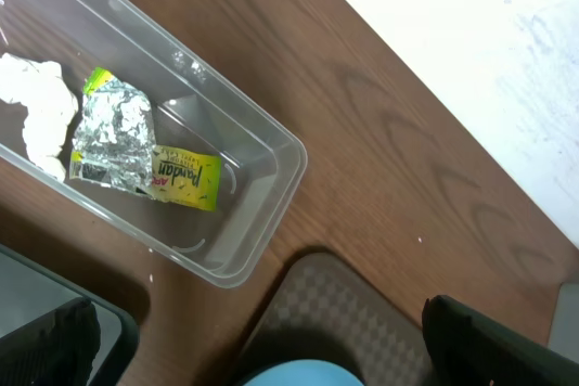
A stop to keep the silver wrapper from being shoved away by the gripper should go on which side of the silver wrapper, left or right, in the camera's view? Left.
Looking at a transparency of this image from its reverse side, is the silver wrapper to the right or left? Right.
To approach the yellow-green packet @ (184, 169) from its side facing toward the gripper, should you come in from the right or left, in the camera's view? Right.
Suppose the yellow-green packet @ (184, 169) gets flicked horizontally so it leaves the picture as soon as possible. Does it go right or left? Left.
